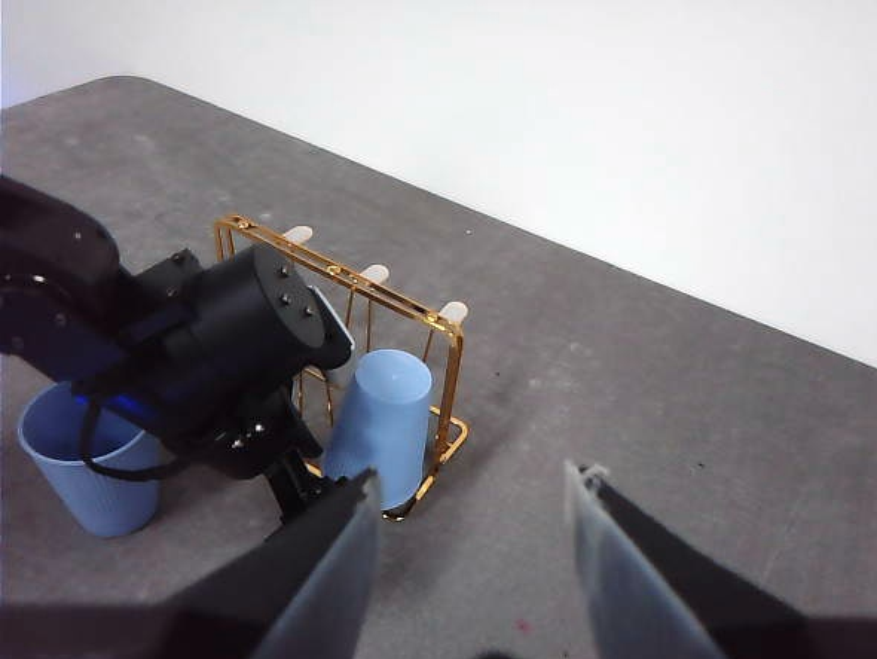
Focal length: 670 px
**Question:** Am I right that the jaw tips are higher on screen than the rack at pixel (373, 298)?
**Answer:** no

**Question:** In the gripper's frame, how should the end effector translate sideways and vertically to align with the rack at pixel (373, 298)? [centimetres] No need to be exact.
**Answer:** 8 centimetres left and 7 centimetres down

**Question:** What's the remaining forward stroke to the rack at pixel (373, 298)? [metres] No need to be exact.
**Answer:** approximately 0.36 metres

